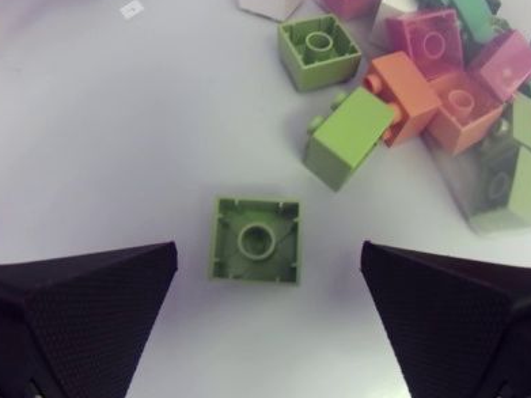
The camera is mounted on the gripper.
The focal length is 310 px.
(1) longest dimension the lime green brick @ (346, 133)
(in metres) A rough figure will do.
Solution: about 0.04 m
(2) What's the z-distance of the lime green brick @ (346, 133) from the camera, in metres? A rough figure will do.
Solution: about 0.11 m
